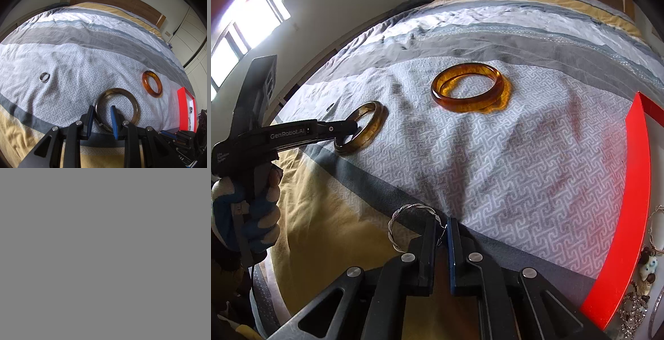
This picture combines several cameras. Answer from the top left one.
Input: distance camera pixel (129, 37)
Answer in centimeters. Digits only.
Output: 30.7
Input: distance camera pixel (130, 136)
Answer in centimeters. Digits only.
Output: 5.8
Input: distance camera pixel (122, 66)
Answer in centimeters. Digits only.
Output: 17.4
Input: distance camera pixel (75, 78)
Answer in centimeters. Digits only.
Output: 13.1
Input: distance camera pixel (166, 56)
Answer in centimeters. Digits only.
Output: 38.5
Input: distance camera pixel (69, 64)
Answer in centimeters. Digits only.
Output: 14.0
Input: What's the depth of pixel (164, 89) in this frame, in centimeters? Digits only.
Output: 18.8
